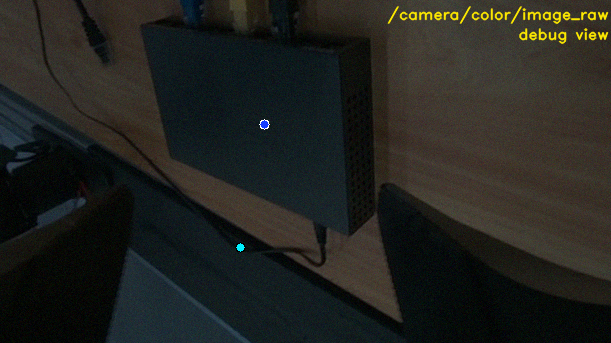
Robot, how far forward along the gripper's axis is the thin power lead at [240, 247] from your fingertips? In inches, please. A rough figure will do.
4
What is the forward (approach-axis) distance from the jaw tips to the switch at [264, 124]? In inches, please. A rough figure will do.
3
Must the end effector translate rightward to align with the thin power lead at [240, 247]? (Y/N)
N.
